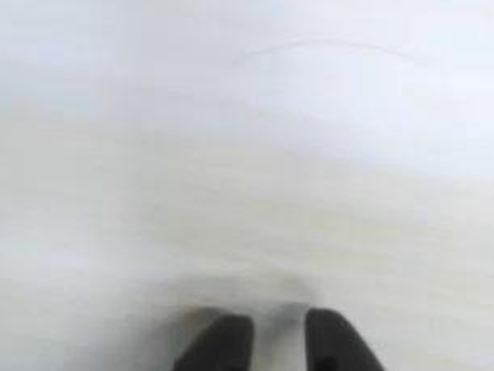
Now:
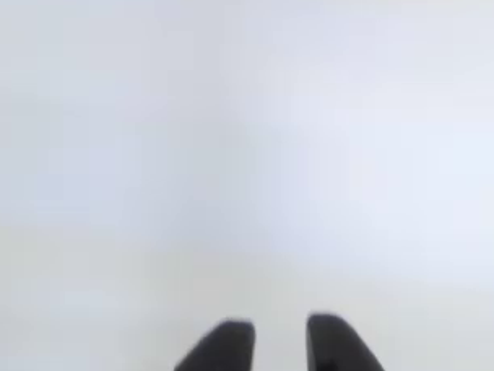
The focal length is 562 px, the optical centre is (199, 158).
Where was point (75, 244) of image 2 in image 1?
out of view
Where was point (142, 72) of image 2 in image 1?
out of view
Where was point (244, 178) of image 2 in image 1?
out of view
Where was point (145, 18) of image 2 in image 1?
out of view
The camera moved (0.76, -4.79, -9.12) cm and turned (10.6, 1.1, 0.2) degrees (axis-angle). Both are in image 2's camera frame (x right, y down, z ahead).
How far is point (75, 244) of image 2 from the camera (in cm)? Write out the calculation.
Match in image 1: out of view, so can't triangulate
Estimated depth ~ 21.1 cm
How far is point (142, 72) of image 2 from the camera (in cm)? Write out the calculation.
Match in image 1: out of view, so can't triangulate
Estimated depth ~ 21.8 cm
